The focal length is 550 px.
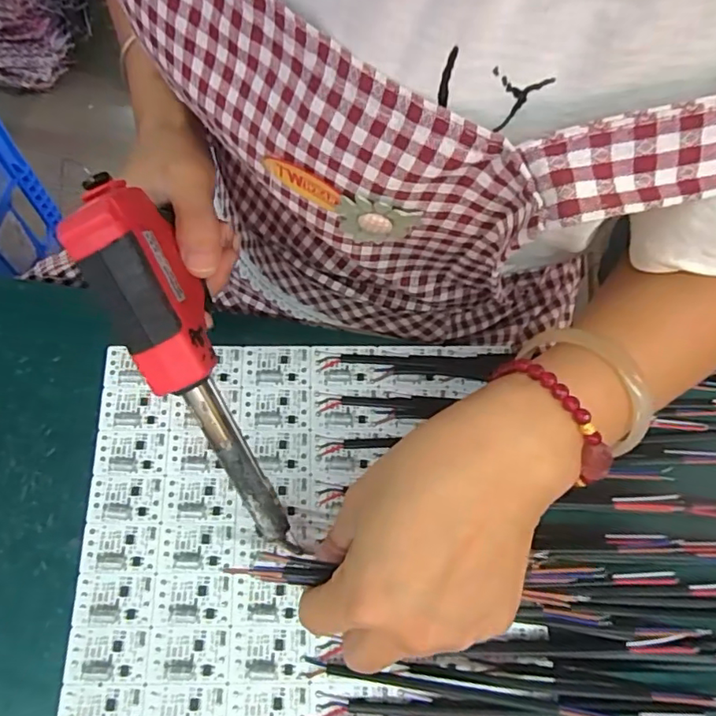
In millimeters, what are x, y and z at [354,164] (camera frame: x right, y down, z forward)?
(-3, -76, 220)

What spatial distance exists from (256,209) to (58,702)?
294mm

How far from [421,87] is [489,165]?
37mm

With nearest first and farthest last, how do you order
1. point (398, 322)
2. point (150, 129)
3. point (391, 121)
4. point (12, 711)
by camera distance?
point (391, 121) < point (12, 711) < point (150, 129) < point (398, 322)

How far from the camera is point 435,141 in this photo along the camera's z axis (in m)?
0.198

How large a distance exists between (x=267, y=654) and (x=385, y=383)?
0.157 m

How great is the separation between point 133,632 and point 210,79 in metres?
0.263

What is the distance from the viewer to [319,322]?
40.2 cm

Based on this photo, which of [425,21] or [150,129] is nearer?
[425,21]

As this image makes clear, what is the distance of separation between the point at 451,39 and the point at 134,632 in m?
0.288

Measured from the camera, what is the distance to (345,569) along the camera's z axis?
0.211m

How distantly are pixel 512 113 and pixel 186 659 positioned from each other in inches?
10.95

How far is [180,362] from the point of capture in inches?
8.86

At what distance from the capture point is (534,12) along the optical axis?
0.557ft

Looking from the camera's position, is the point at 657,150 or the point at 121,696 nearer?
the point at 657,150

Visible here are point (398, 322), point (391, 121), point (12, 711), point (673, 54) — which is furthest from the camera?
point (398, 322)

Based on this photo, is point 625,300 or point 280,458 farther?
point 280,458

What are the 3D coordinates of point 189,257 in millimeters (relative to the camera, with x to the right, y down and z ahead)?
(-81, -47, 256)

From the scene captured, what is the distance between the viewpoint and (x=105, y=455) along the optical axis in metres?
0.295

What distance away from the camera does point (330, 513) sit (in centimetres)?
29.3

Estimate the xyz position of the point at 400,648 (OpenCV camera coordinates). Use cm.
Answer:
(1.6, 11.4, 21.1)

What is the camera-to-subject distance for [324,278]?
37.4 centimetres

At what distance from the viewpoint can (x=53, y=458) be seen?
29.2cm
